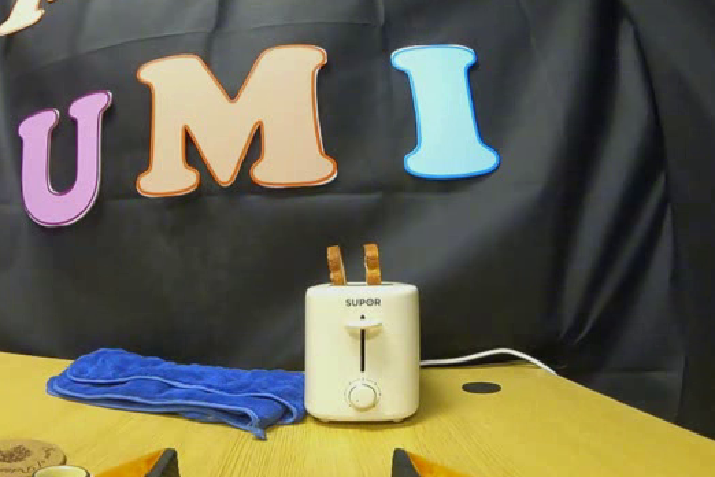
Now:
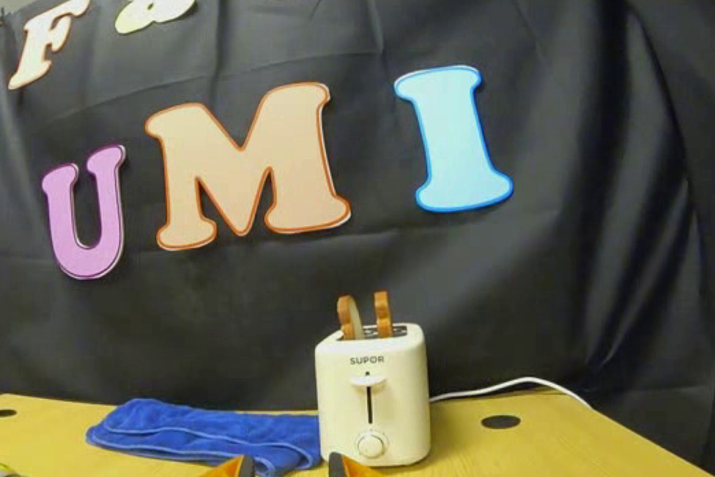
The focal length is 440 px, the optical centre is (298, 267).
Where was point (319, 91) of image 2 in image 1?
[317, 53]
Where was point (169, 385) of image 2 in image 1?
[132, 341]
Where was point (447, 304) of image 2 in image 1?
[426, 271]
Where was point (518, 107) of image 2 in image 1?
[510, 89]
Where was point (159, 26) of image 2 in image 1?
out of view
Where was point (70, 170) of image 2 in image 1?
[51, 115]
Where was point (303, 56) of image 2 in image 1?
[304, 21]
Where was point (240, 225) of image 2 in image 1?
[224, 176]
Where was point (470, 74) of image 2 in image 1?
[466, 53]
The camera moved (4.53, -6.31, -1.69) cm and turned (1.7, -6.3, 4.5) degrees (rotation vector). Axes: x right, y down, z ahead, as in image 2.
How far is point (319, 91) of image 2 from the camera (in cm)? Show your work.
Match in image 1: (317, 53)
Lens distortion: too large to triangulate
Depth: about 80.2 cm
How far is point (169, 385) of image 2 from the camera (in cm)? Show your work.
Match in image 1: (132, 341)
Lens distortion: too large to triangulate
Depth: about 82.3 cm
